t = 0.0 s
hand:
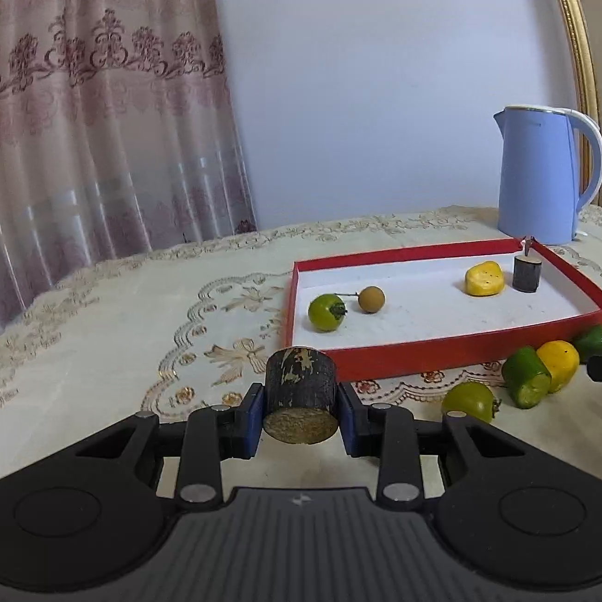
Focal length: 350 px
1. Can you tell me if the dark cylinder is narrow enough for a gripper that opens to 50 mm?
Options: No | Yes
Yes
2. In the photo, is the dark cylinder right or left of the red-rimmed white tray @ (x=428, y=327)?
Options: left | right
left
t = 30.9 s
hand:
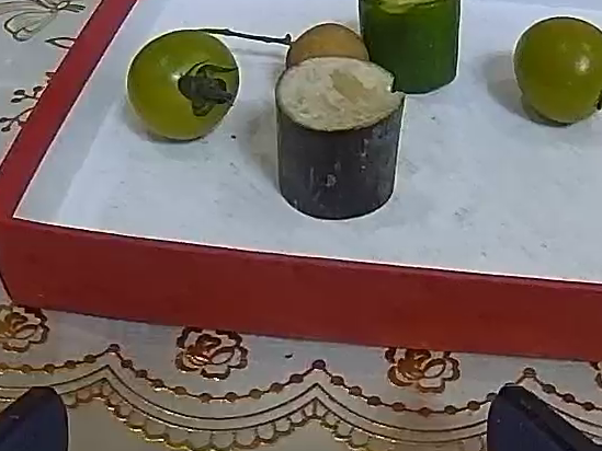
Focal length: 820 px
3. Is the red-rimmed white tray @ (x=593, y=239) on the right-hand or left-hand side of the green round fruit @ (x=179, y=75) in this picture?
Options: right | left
right
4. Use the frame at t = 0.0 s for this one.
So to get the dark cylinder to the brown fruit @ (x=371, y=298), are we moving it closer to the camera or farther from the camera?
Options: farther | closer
farther
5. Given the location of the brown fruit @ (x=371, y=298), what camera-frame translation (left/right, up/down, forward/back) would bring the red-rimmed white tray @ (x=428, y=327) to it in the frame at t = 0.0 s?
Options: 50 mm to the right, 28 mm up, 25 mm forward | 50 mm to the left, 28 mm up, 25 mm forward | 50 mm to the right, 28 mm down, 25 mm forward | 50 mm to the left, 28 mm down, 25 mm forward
50 mm to the left, 28 mm up, 25 mm forward
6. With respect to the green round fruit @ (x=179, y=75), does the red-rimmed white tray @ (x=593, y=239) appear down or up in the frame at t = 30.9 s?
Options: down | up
down
